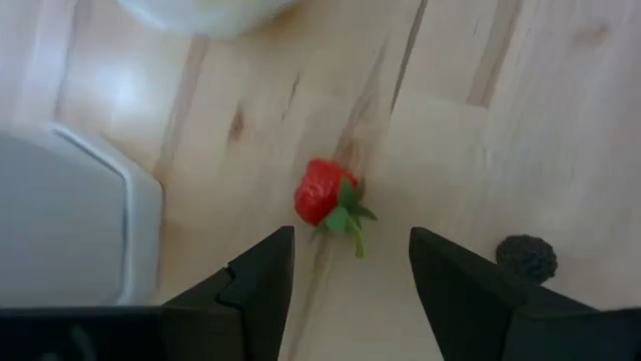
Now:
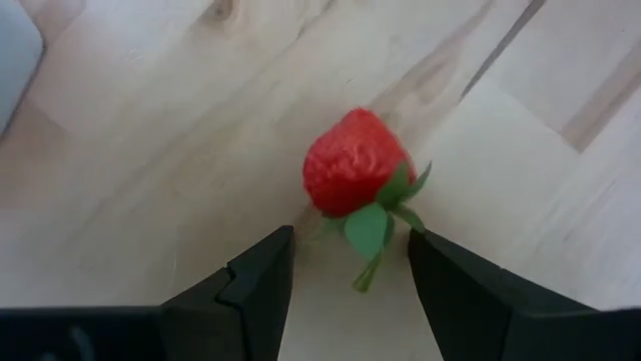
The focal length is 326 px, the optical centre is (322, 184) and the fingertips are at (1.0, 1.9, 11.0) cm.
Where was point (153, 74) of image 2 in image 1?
[218, 179]
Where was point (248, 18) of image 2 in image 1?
[252, 122]
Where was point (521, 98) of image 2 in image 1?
[430, 92]
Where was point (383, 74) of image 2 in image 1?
[337, 119]
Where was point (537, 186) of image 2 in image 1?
[465, 144]
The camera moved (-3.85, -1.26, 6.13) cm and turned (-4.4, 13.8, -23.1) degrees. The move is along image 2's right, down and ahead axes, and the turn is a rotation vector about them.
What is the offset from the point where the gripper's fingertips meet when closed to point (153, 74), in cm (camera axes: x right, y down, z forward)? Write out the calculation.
In image 1: (218, 179)
Lens distortion: small
With the camera's turn undone = (218, 179) rotated by (4.4, -13.8, 23.1) degrees = (141, 90)
Shift in y = 90 - 74 = 16 px
Pixels from centre = 90 - 184 = -94 px
Depth = (focal length * move down - pixels from centre * move ahead) / shift = (326 * (-1.26) - (-94) * 6.13) / 16 = (-410.76 - (-576.22)) / 16 = 165.46 / 16 = 10.3 cm
Right of the camera = (x - centre x) * depth / focal length = (153 - 322) * 10.3 / 326 = -5.3 cm
Down from the camera = (y - centre y) * depth / focal length = (74 - 184) * 10.3 / 326 = -3.5 cm
Offset = (right, down, depth) - fingertips = (-5.3, -3.5, 10.3) - (1.0, 1.9, 11.0) = (-6.3, -5.4, -0.7) cm
Would the fingertips close on that exact spot? no
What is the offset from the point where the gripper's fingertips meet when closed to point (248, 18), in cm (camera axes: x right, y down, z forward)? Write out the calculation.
In image 1: (252, 122)
Lens distortion: small
With the camera's turn undone = (252, 122) rotated by (4.4, -13.8, 23.1) degrees = (203, 49)
Shift in x = 203 - 248 = -45 px
Pixels from centre = 203 - 322 = -119 px
Depth = (focal length * move right - pixels from centre * move ahead) / shift = (326 * (-3.85) - (-119) * 6.13) / (-45) = (-1255.1 - (-729.47)) / (-45) = -525.63 / (-45) = 11.7 cm
Right of the camera = (x - centre x) * depth / focal length = (248 - 322) * 11.7 / 326 = -2.7 cm
Down from the camera = (y - centre y) * depth / focal length = (18 - 184) * 11.7 / 326 = -6.0 cm
Offset = (right, down, depth) - fingertips = (-2.7, -6.0, 11.7) - (1.0, 1.9, 11.0) = (-3.7, -7.9, 0.7) cm
Would the fingertips close on that exact spot? no
